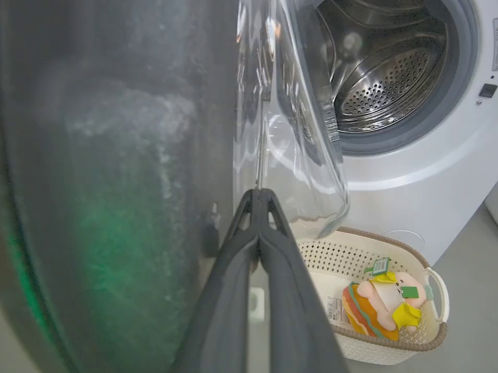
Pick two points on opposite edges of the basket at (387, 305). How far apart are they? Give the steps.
Actual size ~ 25.5 cm
Edge pixels: (357, 230), (409, 357)
Size in pixels = sqrt((409 - 357)**2 + (357 - 230)**2) = 137 px
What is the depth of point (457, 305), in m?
0.615
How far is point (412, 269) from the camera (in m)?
0.543
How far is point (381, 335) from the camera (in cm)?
47.8
